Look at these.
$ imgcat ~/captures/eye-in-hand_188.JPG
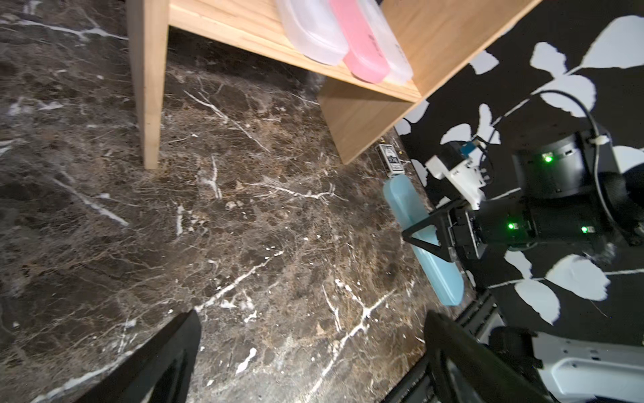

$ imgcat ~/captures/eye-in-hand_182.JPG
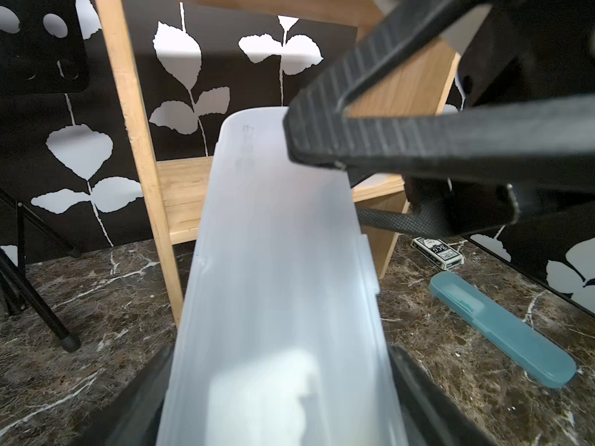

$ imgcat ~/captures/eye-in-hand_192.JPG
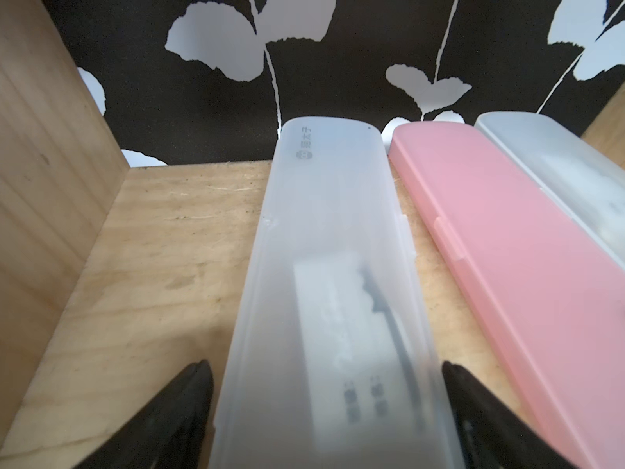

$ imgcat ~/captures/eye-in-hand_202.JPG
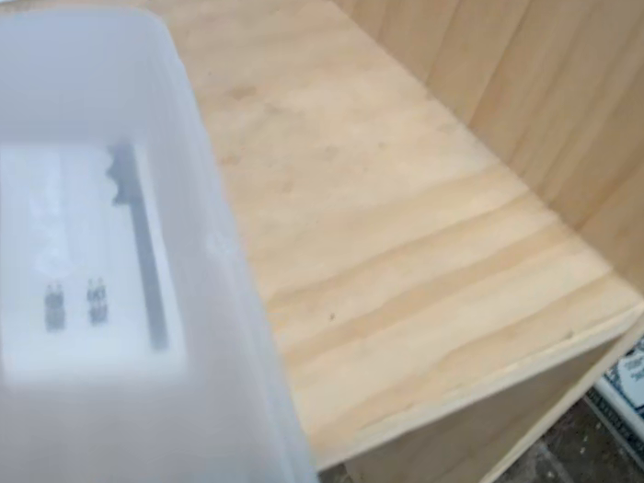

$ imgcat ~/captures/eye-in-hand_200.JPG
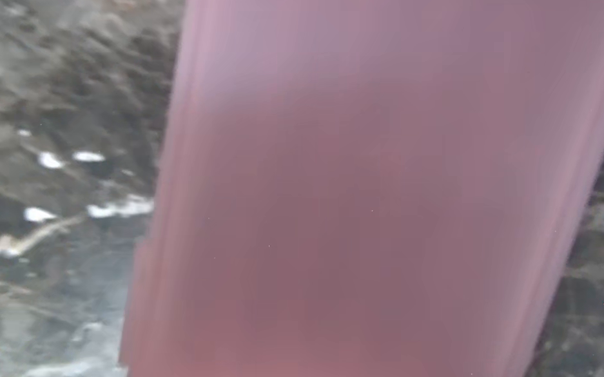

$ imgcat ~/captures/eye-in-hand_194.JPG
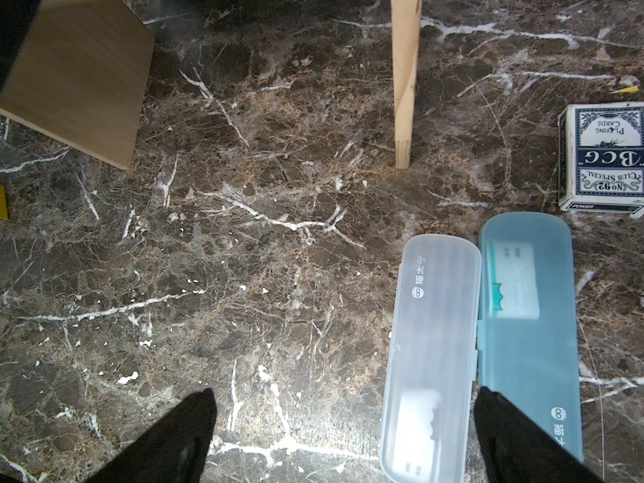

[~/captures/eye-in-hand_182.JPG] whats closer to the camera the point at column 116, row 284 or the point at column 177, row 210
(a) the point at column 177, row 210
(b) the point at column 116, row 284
(a)
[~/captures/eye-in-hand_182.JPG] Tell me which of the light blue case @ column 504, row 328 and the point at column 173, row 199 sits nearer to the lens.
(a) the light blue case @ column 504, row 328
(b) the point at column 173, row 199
(b)
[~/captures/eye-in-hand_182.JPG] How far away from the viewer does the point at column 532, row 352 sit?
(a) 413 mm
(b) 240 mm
(a)
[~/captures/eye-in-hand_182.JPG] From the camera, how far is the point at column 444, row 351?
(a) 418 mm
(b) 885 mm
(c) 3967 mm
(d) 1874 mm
(a)
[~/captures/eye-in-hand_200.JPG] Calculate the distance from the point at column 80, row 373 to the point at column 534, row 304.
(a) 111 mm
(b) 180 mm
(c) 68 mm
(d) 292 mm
(a)
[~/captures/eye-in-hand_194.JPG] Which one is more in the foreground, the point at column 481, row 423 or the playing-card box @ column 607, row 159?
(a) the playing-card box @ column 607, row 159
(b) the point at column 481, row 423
(b)
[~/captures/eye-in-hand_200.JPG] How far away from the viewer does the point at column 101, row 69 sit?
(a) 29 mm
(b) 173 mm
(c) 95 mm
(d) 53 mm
(c)
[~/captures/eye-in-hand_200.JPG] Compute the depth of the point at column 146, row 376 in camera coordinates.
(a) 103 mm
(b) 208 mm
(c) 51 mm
(a)
